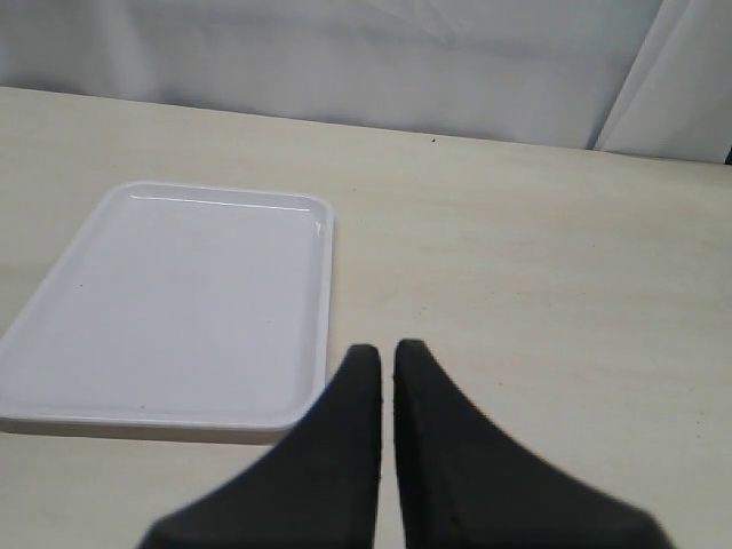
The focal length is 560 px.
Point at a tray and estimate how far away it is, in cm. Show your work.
Pixel: (178, 315)
Edge pixels: (28, 302), (327, 309)
Size in pixels = √((327 - 28)² + (309 - 302)²) = 299 px
True size ≈ 20.2 cm
Depth = focal length × true size / size in pixels = 560 × 20.2 / 299 = 37.8 cm
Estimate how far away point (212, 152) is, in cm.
62.2
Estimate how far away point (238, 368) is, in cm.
36.8
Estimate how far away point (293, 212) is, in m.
0.53
